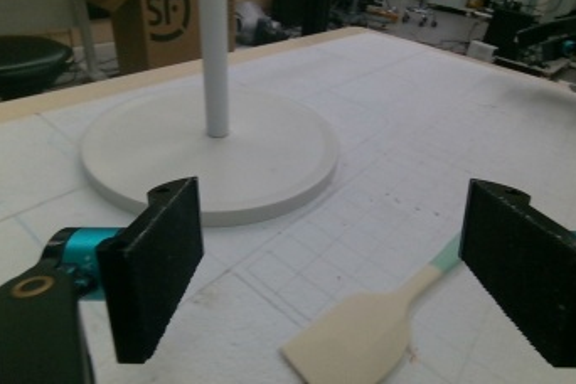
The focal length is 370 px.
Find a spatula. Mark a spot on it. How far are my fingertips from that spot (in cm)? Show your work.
Where the fingertips would meet: at (327, 206), depth ≈ 11.4 cm
Spatula: at (361, 342), depth ≈ 18.3 cm
Ahead = object depth - fingertip depth = 18.3 - 11.4 = 6.9 cm
Right of the fingertips ≈ 2.3 cm
Down from the fingertips ≈ 7.3 cm
Total distance = sqrt(ahead^2 + right^2 + down^2) = sqrt(6.9^2 + 2.3^2 + 7.3^2) = 10.3 cm
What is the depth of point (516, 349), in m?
0.189
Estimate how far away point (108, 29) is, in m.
2.485
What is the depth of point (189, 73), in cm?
45.5
